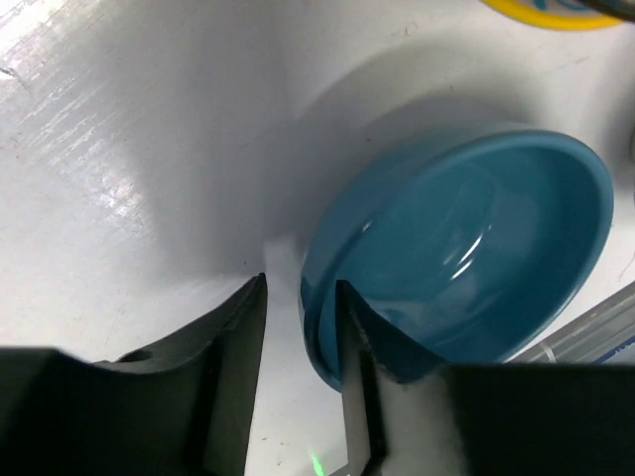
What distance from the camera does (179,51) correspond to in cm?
10.3

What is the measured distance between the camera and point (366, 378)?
6.1 centimetres

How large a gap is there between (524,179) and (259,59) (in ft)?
0.342

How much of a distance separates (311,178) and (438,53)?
0.191ft

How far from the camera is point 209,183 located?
127mm

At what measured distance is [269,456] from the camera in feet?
0.796

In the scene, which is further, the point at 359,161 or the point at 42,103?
the point at 359,161

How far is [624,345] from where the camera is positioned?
0.317 m

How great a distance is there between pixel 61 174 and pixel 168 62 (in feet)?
0.148

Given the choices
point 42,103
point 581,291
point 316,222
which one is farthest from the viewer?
point 581,291

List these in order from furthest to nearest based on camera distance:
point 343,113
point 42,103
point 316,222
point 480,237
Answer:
1. point 480,237
2. point 316,222
3. point 343,113
4. point 42,103

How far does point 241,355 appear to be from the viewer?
0.105 meters

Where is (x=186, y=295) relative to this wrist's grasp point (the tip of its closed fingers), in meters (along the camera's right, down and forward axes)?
(-0.044, 0.003, 0.000)

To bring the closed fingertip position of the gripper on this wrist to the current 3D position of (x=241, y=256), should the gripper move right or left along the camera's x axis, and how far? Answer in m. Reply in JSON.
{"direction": "left", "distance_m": 0.022}

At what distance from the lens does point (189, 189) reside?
126 millimetres

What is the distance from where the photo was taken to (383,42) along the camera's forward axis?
11.8cm

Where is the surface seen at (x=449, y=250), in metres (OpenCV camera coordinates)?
(0.060, 0.004, 0.173)

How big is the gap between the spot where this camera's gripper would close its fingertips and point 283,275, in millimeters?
13

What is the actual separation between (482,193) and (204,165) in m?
0.108

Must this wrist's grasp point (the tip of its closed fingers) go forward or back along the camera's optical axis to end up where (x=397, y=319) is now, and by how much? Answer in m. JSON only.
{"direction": "forward", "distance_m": 0.027}

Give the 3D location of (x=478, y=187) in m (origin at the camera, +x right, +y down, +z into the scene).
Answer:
(0.065, -0.021, 0.155)

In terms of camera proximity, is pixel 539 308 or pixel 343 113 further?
pixel 539 308

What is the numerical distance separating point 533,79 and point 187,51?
122 mm

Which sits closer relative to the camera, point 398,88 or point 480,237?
point 398,88

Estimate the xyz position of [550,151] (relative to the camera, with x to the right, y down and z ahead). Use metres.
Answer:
(0.074, -0.028, 0.122)

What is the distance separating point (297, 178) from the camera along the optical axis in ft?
0.444

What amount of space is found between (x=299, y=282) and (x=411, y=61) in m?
0.093
